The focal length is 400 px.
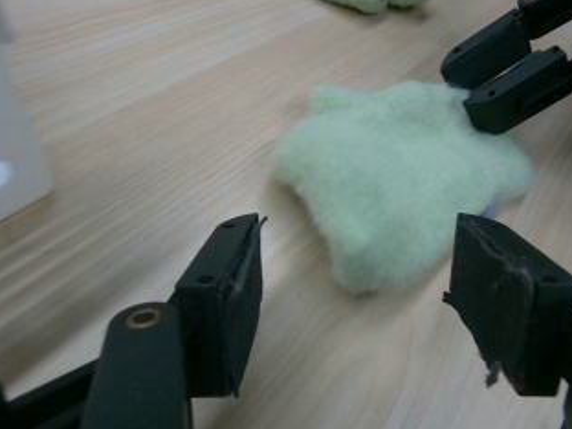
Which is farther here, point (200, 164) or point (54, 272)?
point (200, 164)

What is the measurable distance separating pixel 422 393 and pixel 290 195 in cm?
8.2

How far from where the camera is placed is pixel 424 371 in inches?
4.96

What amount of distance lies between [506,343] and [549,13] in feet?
0.55

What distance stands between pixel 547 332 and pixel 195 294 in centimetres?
6.1

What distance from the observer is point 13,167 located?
112 millimetres

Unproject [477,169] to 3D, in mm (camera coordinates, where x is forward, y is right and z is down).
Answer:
(148, 74, -17)

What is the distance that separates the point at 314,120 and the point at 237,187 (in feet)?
0.12

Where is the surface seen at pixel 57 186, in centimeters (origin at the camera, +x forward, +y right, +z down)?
(13.5, -7.3, -0.9)

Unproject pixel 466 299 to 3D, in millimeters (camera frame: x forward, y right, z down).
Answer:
(86, 41, 19)

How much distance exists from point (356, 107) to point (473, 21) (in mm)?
154

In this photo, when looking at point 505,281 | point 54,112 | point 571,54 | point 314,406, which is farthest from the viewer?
point 571,54

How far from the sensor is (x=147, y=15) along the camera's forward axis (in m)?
0.18

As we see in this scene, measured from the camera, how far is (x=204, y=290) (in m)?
0.07

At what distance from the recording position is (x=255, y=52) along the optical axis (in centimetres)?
18.7

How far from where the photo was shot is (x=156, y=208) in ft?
0.45

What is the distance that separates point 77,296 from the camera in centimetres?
11.9

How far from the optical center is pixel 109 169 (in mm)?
142

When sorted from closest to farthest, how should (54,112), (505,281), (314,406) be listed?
(505,281) < (314,406) < (54,112)

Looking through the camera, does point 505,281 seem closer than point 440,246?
Yes

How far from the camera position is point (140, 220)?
134 millimetres
